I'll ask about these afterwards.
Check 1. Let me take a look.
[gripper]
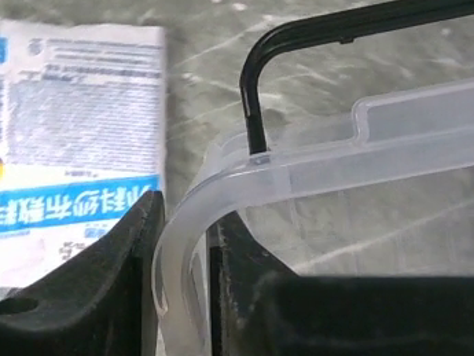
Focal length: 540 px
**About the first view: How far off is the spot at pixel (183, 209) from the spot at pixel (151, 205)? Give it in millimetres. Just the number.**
15

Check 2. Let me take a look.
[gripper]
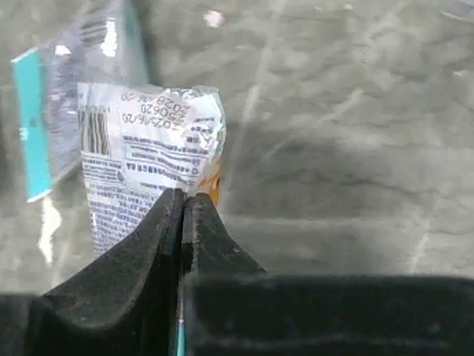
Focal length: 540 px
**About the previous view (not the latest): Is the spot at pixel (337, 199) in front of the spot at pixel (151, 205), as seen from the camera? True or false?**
False.

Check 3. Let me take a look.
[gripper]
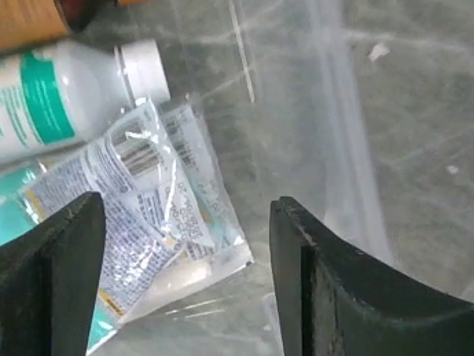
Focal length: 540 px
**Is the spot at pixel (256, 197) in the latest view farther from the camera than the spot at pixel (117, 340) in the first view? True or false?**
True.

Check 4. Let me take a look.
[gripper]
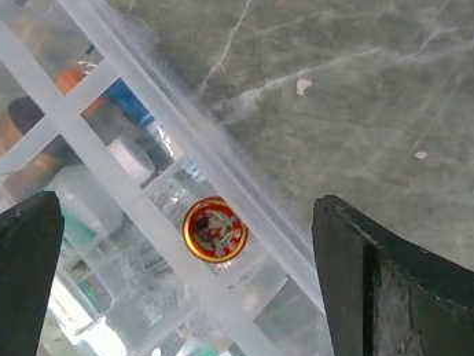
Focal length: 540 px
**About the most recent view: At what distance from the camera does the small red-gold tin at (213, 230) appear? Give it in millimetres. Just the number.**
210

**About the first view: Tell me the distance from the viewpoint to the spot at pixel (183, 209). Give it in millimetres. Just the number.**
116

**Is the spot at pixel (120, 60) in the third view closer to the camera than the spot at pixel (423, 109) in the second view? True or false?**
False.

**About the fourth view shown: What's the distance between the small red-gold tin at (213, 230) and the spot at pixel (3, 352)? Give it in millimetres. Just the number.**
110

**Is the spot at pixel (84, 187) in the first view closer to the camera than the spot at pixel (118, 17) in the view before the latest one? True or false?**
True.

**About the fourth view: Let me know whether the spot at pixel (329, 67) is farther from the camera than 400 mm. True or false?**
False.

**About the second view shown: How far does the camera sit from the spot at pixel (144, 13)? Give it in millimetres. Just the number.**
227

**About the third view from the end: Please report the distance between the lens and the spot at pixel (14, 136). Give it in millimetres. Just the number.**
296

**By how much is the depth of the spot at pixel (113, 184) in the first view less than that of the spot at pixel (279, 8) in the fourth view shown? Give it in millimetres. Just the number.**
85

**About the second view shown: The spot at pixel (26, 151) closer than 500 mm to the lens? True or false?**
True.

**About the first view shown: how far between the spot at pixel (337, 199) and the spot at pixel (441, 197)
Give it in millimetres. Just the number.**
45

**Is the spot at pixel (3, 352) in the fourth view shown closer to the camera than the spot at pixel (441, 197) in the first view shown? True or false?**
True.

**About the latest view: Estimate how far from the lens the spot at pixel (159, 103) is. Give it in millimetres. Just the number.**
192

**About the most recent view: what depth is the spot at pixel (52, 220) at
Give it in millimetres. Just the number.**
141

